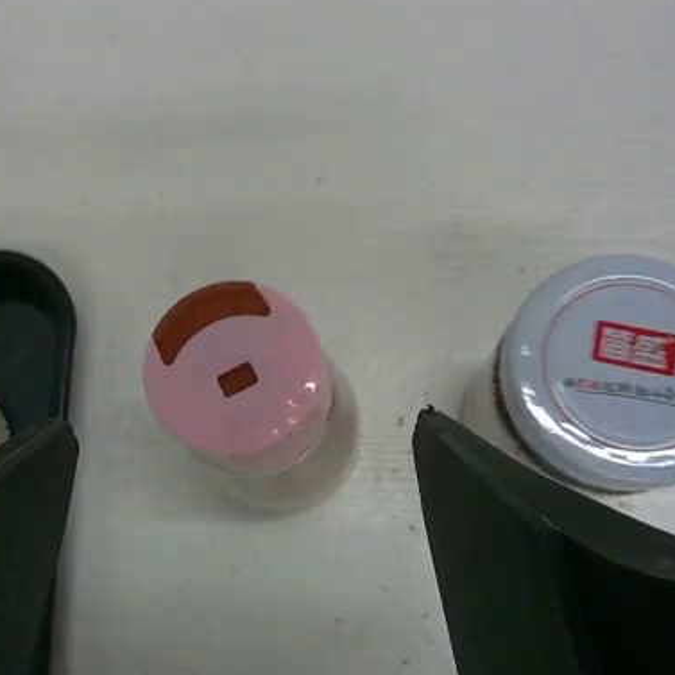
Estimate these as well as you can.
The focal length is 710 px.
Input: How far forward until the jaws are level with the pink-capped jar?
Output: 2.4 cm
